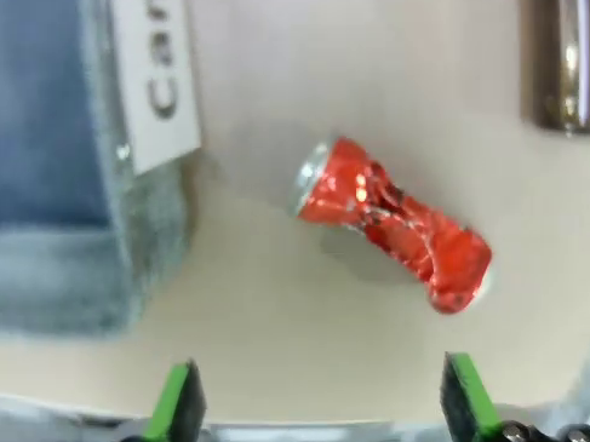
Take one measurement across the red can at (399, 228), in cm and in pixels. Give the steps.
True span ≈ 12.3 cm
Endpoints: (304, 164), (481, 283)
Apparent span = √((481 - 304)² + (283 - 164)²) = 213 px
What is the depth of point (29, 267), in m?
0.251
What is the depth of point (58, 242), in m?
0.254
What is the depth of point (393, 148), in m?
0.257
